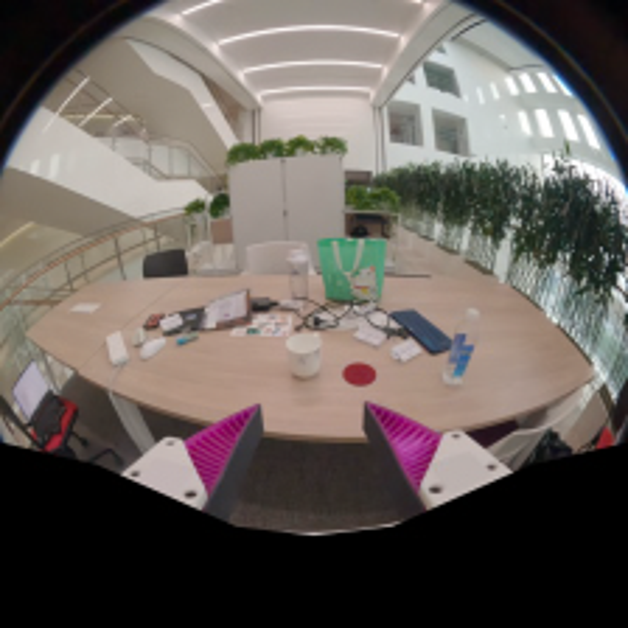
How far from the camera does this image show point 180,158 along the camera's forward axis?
4449mm

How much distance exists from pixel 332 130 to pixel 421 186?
3.62 metres

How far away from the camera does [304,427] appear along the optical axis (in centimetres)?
49.0

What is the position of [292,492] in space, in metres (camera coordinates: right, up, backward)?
(-0.136, -1.086, -1.181)

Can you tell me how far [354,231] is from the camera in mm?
3467

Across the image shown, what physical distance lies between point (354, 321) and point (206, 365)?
1.764ft

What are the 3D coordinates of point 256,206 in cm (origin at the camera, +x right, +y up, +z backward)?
(-80.6, 145.6, -306.7)

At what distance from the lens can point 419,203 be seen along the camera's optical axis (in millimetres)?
4069

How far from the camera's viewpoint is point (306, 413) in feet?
1.73

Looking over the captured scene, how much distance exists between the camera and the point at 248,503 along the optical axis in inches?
43.09

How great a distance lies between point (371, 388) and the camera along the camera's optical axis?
0.59 metres

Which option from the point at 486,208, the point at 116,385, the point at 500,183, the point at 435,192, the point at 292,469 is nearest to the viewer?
the point at 116,385

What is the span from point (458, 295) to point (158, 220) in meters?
5.21

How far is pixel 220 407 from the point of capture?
53.1cm

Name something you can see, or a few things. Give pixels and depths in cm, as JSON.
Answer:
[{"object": "worktop", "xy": [169, 388], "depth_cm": 57.7}]

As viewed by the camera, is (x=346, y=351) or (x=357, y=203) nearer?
(x=346, y=351)

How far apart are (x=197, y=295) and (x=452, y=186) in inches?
143.43

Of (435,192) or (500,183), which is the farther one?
(435,192)
